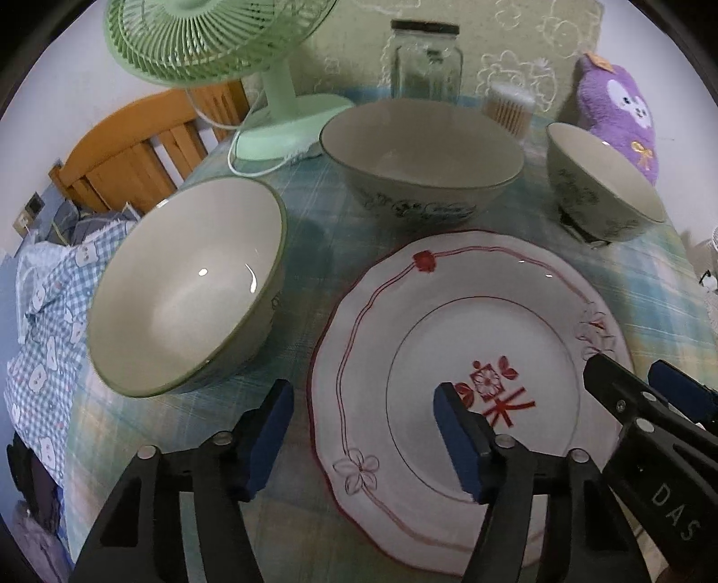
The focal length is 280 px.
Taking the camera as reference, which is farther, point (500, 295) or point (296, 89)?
point (296, 89)

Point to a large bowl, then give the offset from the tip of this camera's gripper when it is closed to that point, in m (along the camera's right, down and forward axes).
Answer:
[422, 153], offset (0.046, -0.156, 0.050)

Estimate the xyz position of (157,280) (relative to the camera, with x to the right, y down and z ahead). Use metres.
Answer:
(-0.129, -0.020, 0.138)

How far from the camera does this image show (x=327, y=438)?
10.2 centimetres

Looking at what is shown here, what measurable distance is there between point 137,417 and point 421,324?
204mm

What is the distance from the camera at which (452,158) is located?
0.176 m

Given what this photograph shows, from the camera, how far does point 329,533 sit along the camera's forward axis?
4.21 inches

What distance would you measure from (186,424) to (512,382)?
194mm

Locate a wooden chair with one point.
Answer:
(130,153)

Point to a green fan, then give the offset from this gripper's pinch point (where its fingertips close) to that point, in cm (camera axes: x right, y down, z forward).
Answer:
(269,112), offset (-11.9, -29.4, 14.3)

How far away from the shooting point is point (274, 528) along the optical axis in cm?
10.8

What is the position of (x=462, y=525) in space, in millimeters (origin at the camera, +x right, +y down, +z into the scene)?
(46, 97, 92)

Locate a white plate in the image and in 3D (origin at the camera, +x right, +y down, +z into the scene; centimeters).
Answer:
[449, 323], at (4.8, 0.6, 14.6)

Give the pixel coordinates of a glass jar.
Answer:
(426, 63)

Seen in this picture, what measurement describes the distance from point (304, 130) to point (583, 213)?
0.279m

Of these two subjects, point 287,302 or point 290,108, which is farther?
point 290,108

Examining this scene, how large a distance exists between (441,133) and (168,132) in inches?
22.04

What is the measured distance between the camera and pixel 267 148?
25.1 cm

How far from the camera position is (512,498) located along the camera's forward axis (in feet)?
0.160

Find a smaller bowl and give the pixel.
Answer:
(601,180)

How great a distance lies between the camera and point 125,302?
4.64 inches

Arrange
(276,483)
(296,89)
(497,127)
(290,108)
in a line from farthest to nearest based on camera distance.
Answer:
(296,89), (290,108), (497,127), (276,483)

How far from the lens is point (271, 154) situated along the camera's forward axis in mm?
252
